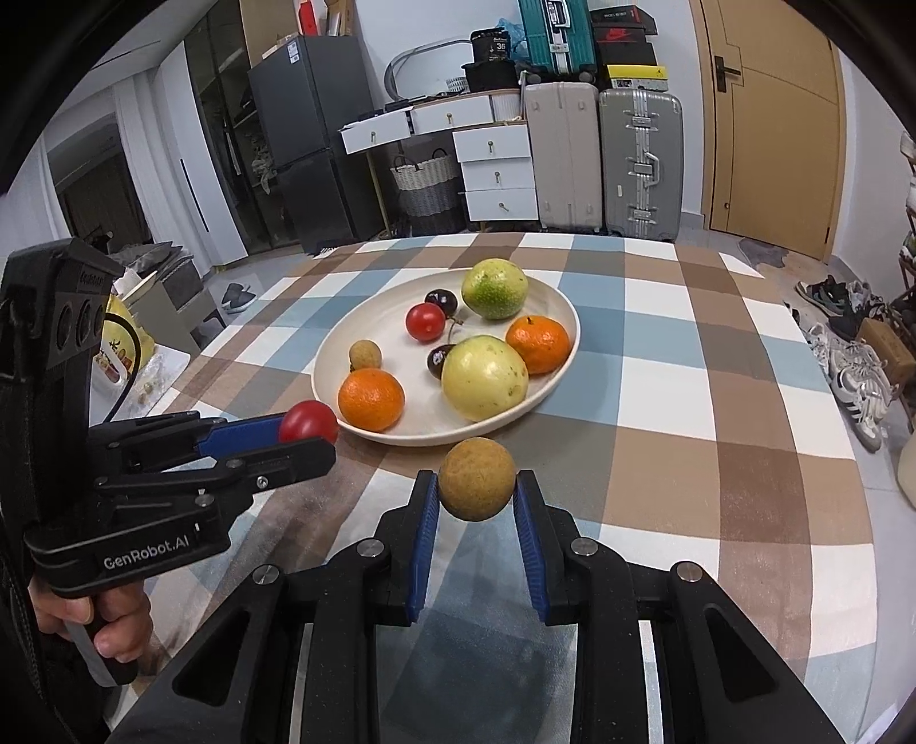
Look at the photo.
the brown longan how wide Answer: 1.0 inches
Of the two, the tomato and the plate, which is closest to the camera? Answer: the tomato
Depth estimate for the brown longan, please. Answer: 4.4 inches
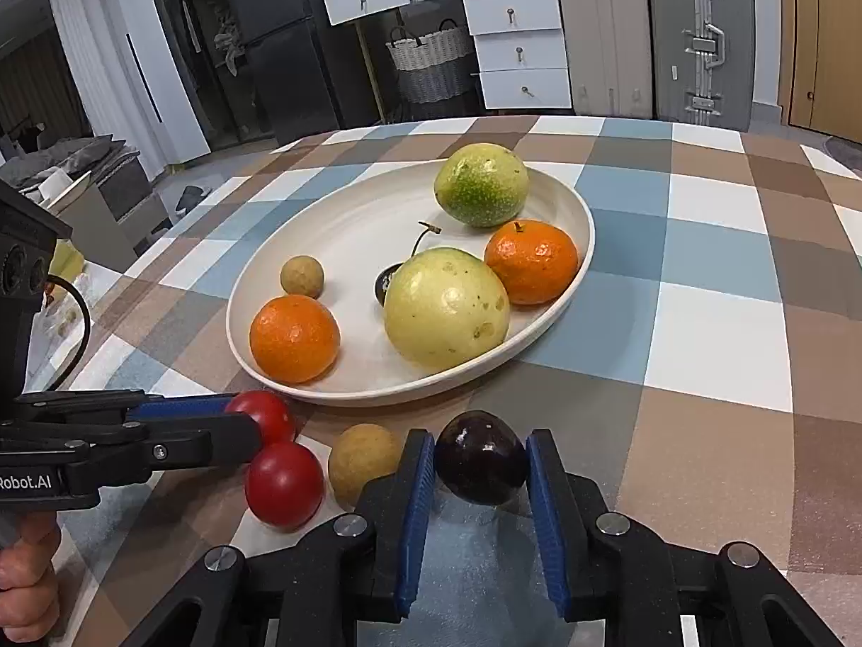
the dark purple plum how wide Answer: 1.1 inches
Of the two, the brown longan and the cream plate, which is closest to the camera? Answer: the brown longan
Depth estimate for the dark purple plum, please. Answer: 4.5 inches
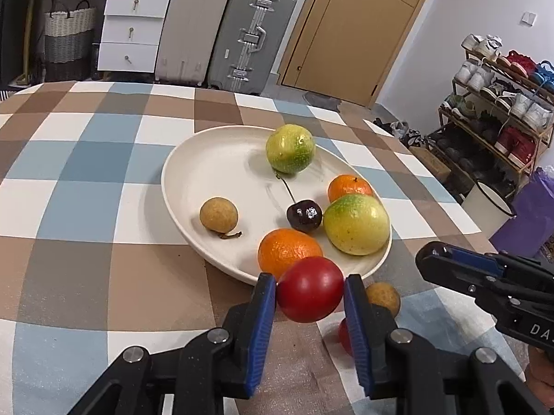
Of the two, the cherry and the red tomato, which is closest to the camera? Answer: the red tomato
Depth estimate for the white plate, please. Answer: 10.8 inches
